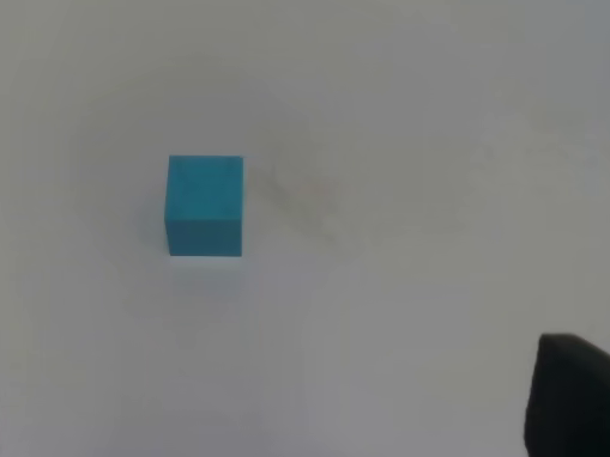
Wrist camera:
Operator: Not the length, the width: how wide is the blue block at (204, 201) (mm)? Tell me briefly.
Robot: The width across the blue block at (204, 201) works out to 38 mm.
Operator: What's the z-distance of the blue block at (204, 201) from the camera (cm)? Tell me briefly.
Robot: The distance from the camera to the blue block at (204, 201) is 36.5 cm.
